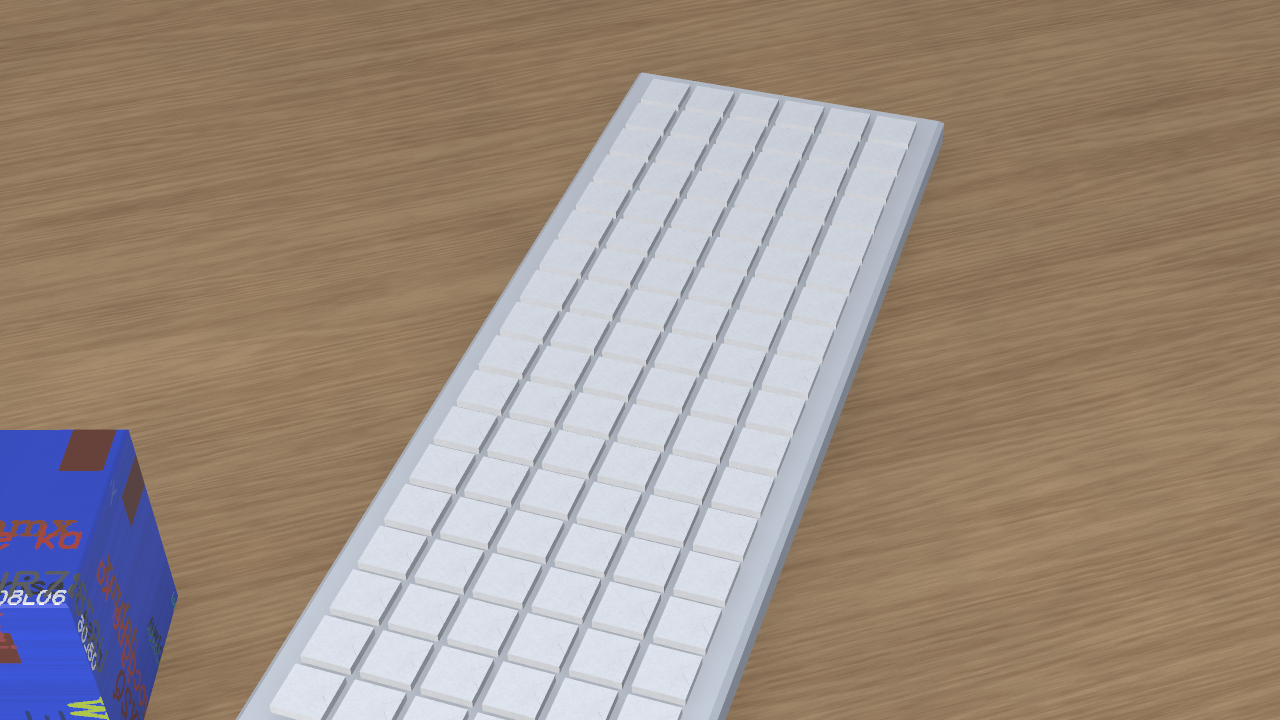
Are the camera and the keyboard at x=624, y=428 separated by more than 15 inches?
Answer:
Yes.
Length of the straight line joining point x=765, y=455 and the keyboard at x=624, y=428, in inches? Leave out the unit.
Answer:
1.9
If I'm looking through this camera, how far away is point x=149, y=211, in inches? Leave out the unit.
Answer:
28.0
